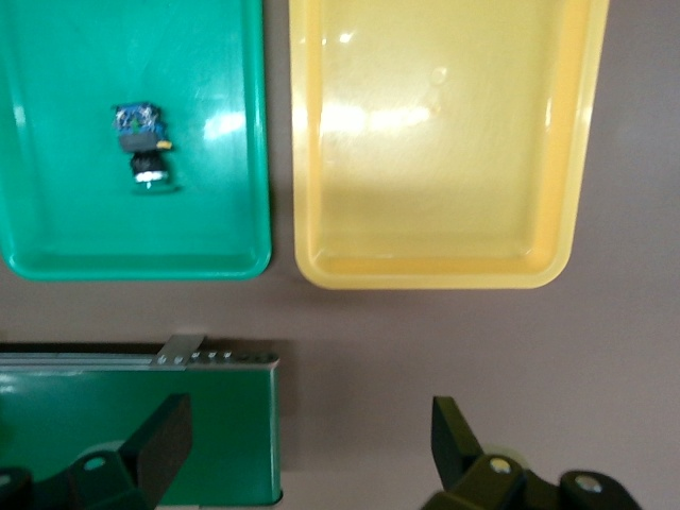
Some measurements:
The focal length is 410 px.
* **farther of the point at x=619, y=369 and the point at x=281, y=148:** The point at x=619, y=369
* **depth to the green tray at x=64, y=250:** 41 centimetres
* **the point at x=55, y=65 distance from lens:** 37 centimetres
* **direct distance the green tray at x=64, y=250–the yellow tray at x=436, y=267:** 37 centimetres
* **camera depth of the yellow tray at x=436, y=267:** 41 centimetres
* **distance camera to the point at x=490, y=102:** 39 centimetres
